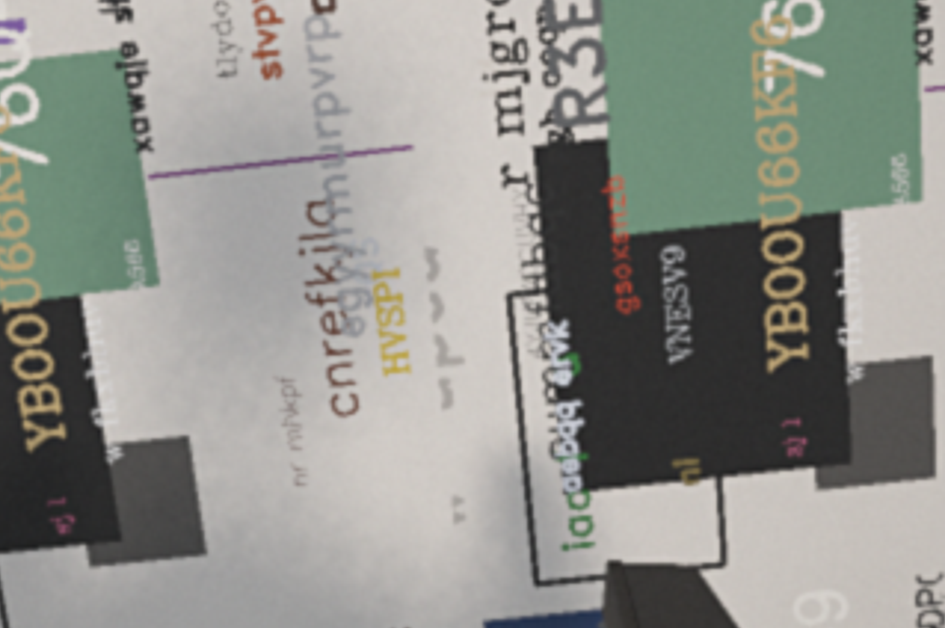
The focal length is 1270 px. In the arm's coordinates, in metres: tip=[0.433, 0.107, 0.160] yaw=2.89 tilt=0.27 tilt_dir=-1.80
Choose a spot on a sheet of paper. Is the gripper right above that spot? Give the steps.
Sheet of paper: pixel (392, 119)
Going straight down, the gripper lands at: (328, 390)
Offset right in the image ≈ 0.010 m
Offset up in the image ≈ 0.043 m
Image right, in the arm's axes = (cos(yaw), sin(yaw)) = (cos(2.89), sin(2.89)) = (-0.969, 0.249)
Image up, in the arm's axes = (-sin(yaw), cos(yaw)) = (-0.249, -0.969)
Move = offset right * image right + offset up * image up = 0.010 * (-0.969, 0.249) + 0.043 * (-0.249, -0.969) = (-0.020, -0.039) m
New position = tip + move = (0.433, 0.107) + (-0.020, -0.039) = (0.413, 0.068) m
Length of the move = sqrt((-0.020)^2 + (-0.039)^2) = 0.044 m
Lined up (within 0.02 m)? 0.044 >= 0.02, so no
